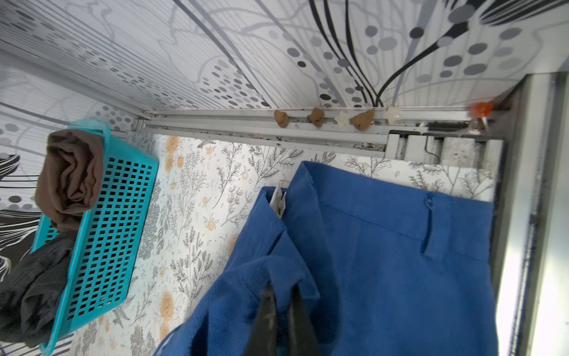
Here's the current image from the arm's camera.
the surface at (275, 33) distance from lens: 18 centimeters
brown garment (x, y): (70, 179)
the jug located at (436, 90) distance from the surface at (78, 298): Jug not found
